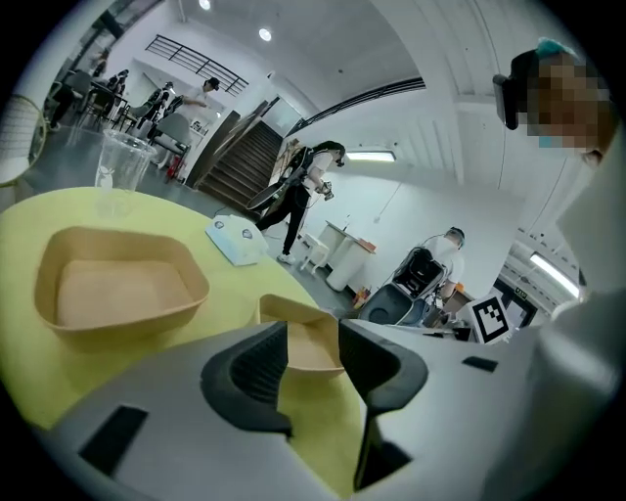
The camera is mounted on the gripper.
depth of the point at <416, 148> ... 177 centimetres
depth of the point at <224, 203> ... 218 centimetres
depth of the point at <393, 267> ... 187 centimetres
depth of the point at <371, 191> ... 256 centimetres
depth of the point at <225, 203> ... 220 centimetres
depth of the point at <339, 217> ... 290 centimetres
